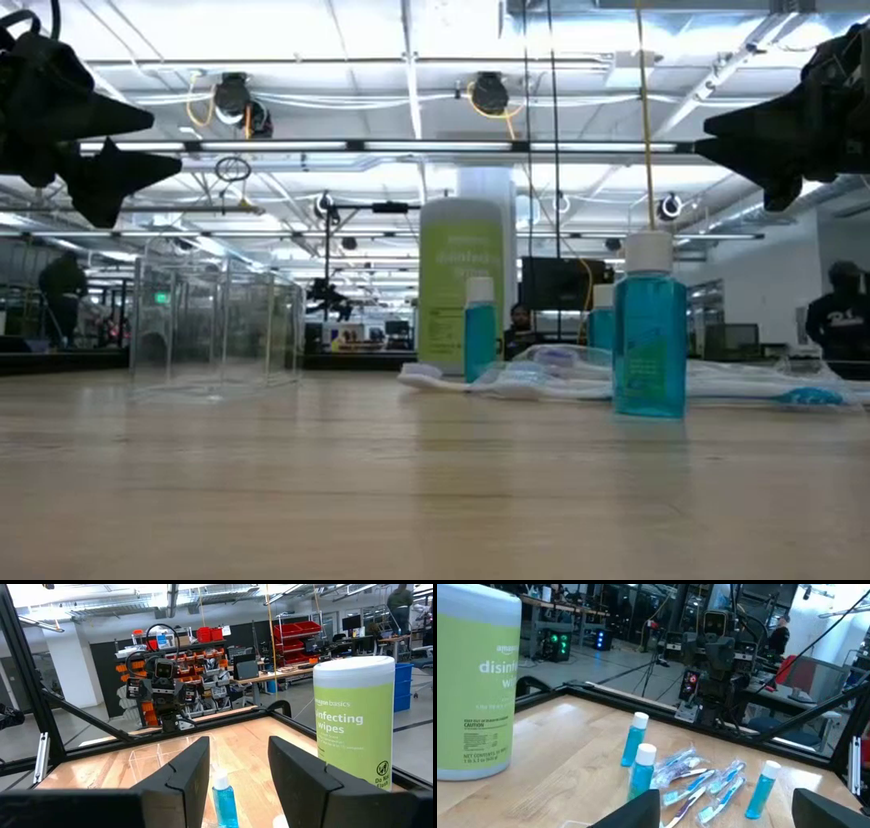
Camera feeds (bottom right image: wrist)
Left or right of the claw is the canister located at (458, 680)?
left
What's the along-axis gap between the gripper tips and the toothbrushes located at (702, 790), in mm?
336 mm
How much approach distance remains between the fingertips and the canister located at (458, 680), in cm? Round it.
21 cm
